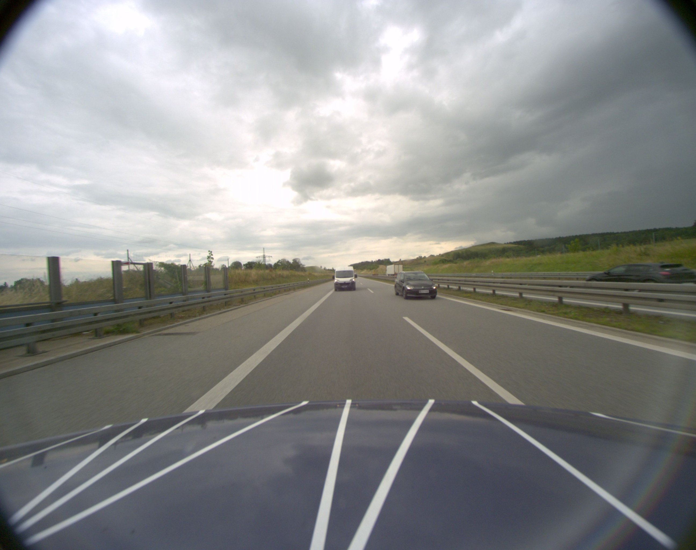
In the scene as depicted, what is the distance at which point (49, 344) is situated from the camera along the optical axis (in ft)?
16.9

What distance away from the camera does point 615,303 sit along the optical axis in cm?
662

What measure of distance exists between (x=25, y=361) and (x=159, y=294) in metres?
8.07

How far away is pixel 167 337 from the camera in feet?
23.7

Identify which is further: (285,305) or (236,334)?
(285,305)

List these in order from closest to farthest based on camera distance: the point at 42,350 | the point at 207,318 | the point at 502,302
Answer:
the point at 42,350 < the point at 207,318 < the point at 502,302

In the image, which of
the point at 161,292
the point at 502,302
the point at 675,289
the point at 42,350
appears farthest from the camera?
the point at 161,292

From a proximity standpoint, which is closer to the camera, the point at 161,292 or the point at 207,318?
the point at 207,318

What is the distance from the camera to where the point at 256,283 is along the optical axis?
24418 millimetres

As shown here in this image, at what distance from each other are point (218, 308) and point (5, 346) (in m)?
8.38

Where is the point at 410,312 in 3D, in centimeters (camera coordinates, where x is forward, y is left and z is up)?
(1021, -255, -145)

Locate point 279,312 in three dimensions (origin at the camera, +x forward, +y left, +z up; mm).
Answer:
(11293, 3238, -1609)

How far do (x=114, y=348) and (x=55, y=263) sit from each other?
2971mm

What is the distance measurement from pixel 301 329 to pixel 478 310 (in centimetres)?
739

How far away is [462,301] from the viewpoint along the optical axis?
13.6 m

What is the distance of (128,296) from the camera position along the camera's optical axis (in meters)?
11.2

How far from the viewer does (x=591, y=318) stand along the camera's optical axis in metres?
7.29

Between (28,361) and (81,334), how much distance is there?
0.89 metres

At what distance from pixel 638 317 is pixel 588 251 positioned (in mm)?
26921

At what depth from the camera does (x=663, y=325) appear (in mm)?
5915

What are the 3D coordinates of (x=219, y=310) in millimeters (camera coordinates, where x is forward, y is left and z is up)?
(12016, 6378, -1609)

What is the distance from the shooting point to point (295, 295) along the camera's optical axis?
21.0 metres
